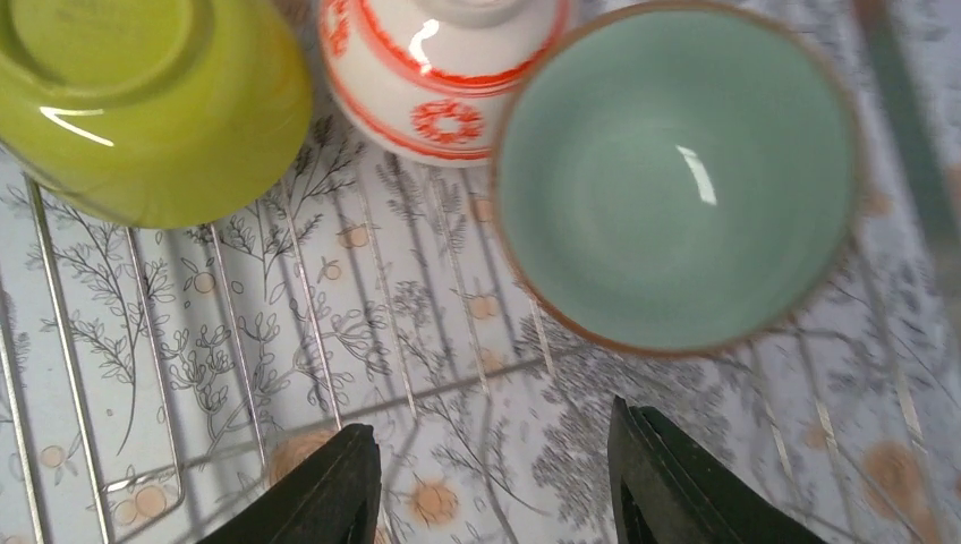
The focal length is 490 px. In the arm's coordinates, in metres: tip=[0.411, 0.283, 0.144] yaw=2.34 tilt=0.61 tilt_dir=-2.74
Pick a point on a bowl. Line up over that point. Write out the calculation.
Bowl: pixel (679, 161)
Where the gripper would land: (426, 385)
Gap right in the image ~ 0.094 m
Gap up in the image ~ 0.090 m
Image right, in the arm's axes = (cos(yaw), sin(yaw)) = (cos(2.34), sin(2.34)) = (-0.696, 0.718)
Image up, in the arm's axes = (-sin(yaw), cos(yaw)) = (-0.718, -0.696)
Move = gap right * image right + gap up * image up = 0.094 * (-0.696, 0.718) + 0.090 * (-0.718, -0.696) = (-0.130, 0.005) m
New position = tip + move = (0.411, 0.283) + (-0.130, 0.005) = (0.281, 0.288) m
Distance to move = sqrt((-0.130)**2 + 0.005**2) = 0.130 m
Lined up before the move (within 0.02 m)? 0.130 >= 0.02, so no
